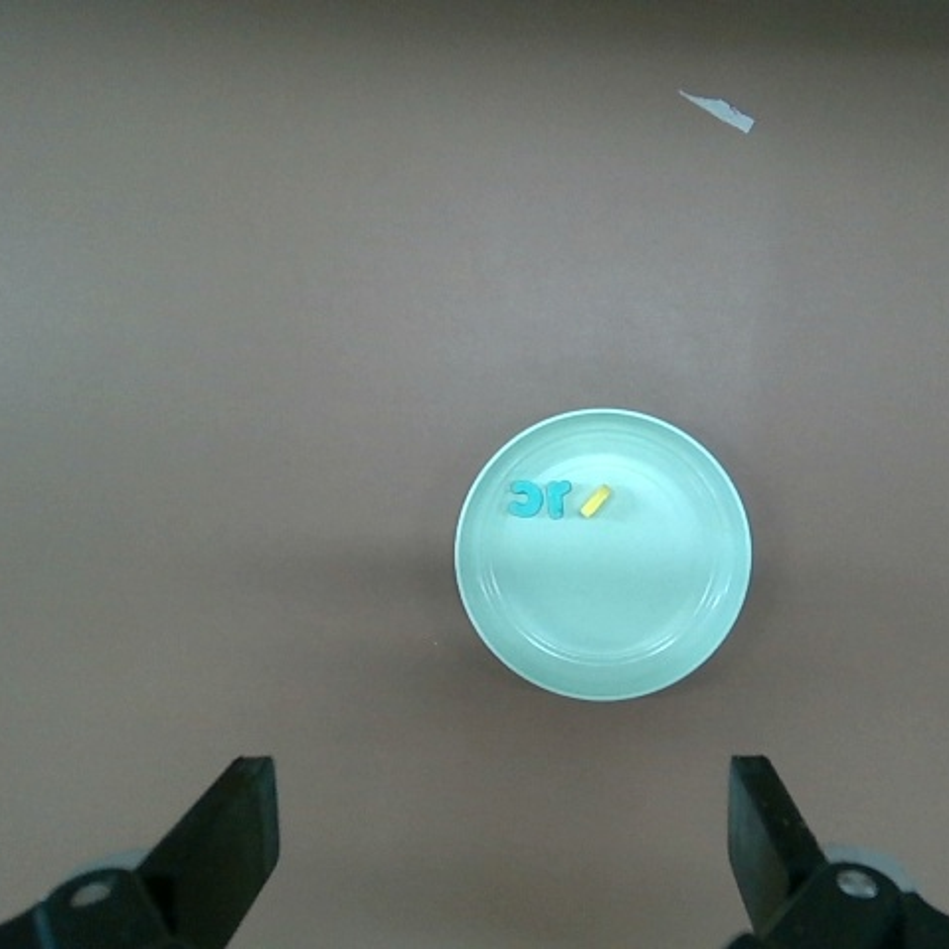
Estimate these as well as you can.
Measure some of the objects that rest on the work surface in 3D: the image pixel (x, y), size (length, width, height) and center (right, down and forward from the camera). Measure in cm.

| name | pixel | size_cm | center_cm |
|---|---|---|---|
| light green plate | [602, 554] | [19.3, 19.2, 2.3] | [8.7, 5.5, 52.0] |

